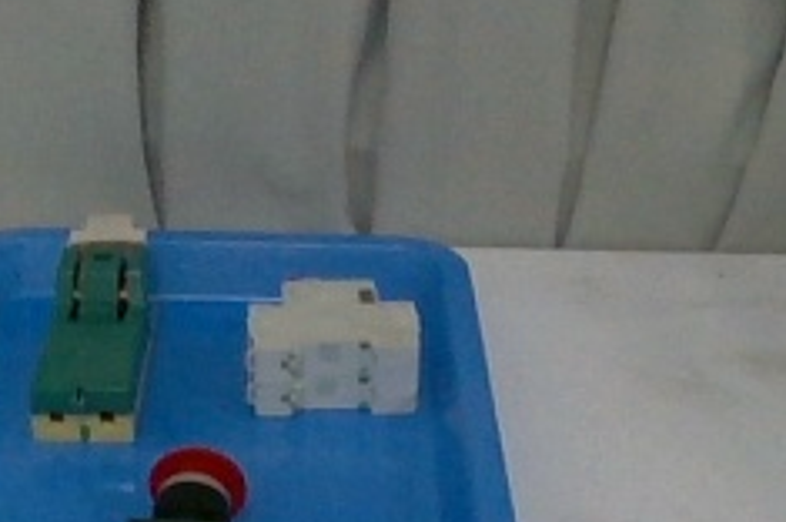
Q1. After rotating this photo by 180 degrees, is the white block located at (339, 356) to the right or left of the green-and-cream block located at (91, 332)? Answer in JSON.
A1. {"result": "left"}

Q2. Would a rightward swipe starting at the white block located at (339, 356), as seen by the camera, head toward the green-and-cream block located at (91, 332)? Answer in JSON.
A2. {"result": "no"}

